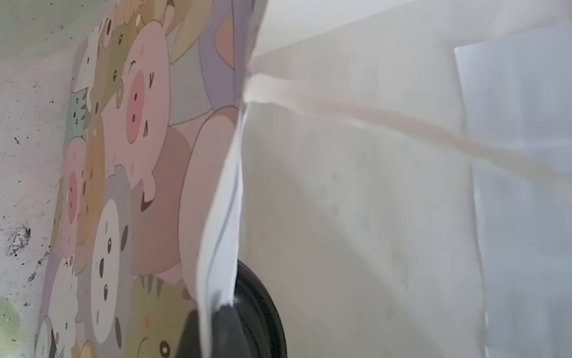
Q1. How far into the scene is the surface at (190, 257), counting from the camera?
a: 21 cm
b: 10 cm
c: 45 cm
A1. b

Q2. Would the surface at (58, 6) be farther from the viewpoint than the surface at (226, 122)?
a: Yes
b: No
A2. a

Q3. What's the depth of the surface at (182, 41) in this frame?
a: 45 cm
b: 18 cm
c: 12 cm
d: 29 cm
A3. c

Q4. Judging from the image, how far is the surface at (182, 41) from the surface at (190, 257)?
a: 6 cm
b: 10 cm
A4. a

